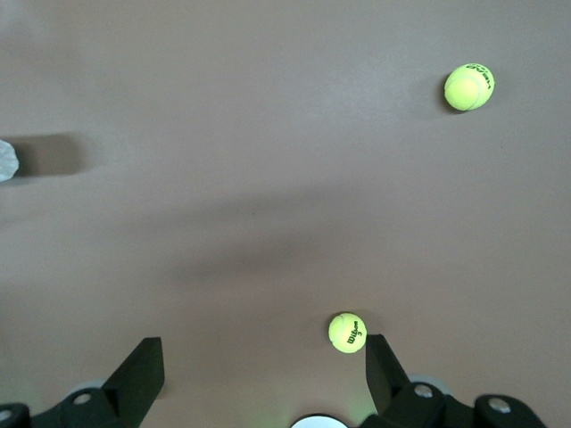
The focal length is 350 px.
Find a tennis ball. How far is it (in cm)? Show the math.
Pixel: (468, 86)
Endpoints: (453, 71), (484, 102)
Size in the image = √((484 − 453)² + (102 − 71)²) = 44 px
Physical size ≈ 6.5 cm
Depth = focal length × physical size / size in the image = 350 × 6.5 / 44 = 51.7 cm
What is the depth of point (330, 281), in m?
0.648
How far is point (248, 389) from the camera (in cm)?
71.9
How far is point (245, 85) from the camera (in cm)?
58.4
